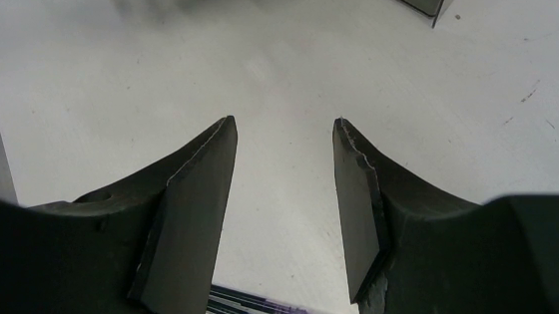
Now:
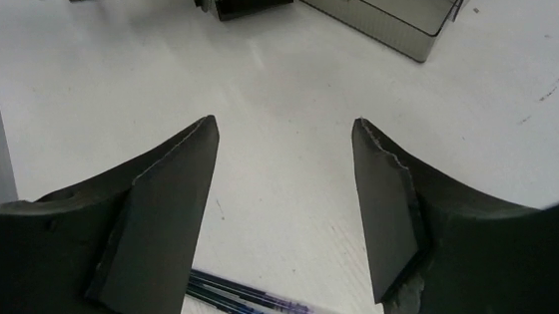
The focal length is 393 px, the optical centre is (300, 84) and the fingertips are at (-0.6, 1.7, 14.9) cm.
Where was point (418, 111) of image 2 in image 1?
[406, 116]
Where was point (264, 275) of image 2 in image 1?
[263, 282]
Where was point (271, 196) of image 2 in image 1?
[267, 205]
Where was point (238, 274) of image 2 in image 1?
[238, 283]
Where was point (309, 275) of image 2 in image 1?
[307, 280]
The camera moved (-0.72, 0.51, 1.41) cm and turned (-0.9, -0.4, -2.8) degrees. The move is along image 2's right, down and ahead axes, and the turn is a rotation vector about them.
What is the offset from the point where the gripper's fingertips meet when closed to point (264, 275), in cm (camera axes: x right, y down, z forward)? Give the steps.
In image 1: (263, 282)
Lens distortion: small
Corrected for the turn = (263, 282) rotated by (0.9, 0.4, 2.8) degrees = (257, 272)
Shift in x = 257 − 264 = -7 px, too small to triangulate
Depth by eye ≈ 30.7 cm
Right of the camera = (x − centre x) × depth ÷ focal length = (264 − 300) × 30.7 ÷ 393 = -2.8 cm
Down from the camera = (y − centre y) × depth ÷ focal length = (275 − 84) × 30.7 ÷ 393 = 14.9 cm
Offset = (right, down, depth) − fingertips = (-2.8, 14.9, 30.7) − (-0.6, 1.7, 14.9) = (-2.2, 13.2, 15.8) cm
Between the fingers? no
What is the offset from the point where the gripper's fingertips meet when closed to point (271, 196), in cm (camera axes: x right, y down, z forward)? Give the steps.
In image 1: (267, 205)
Lens distortion: small
Corrected for the turn = (267, 205) rotated by (0.9, 0.4, 2.8) degrees = (264, 197)
Shift in x = 264 − 271 = -7 px, too small to triangulate
Depth by eye ≈ 33.5 cm
Right of the camera = (x − centre x) × depth ÷ focal length = (271 − 300) × 33.5 ÷ 393 = -2.5 cm
Down from the camera = (y − centre y) × depth ÷ focal length = (196 − 84) × 33.5 ÷ 393 = 9.5 cm
Offset = (right, down, depth) − fingertips = (-2.5, 9.5, 33.5) − (-0.6, 1.7, 14.9) = (-1.9, 7.8, 18.6) cm
Between the fingers? no
